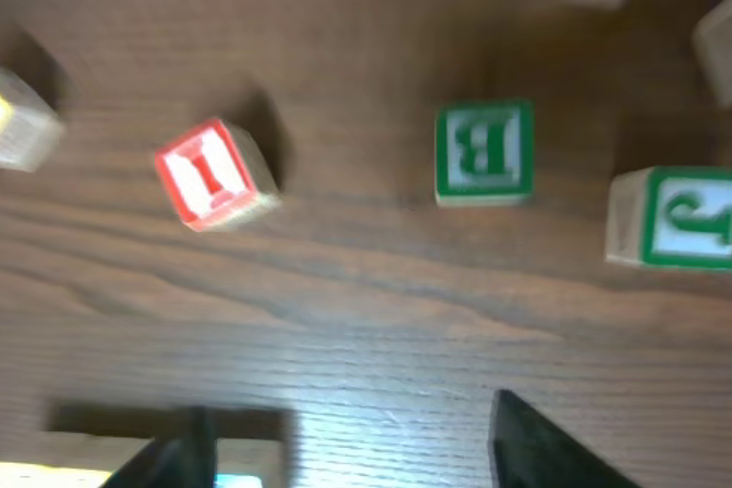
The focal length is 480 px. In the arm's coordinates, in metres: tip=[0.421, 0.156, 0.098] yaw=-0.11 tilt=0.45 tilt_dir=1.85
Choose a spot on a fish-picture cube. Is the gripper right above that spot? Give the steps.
Fish-picture cube: at (680, 223)
Spot straight below the gripper: (387, 348)
Gap right in the image ≈ 0.092 m
Gap up in the image ≈ 0.048 m
Image right, in the arm's axes = (cos(yaw), sin(yaw)) = (cos(-0.11), sin(-0.11)) = (0.994, -0.110)
Image up, in the arm's axes = (-sin(yaw), cos(yaw)) = (0.110, 0.994)
Move = gap right × image right + gap up × image up = 0.092 × (0.994, -0.110) + 0.048 × (0.110, 0.994) = (0.097, 0.038) m
Target = tip + move = (0.421, 0.156) + (0.097, 0.038) = (0.518, 0.194) m
Distance to move = √(0.097² + 0.038²) = 0.104 m
Lined up (within 0.02 m)? 0.104 ≥ 0.02, so no
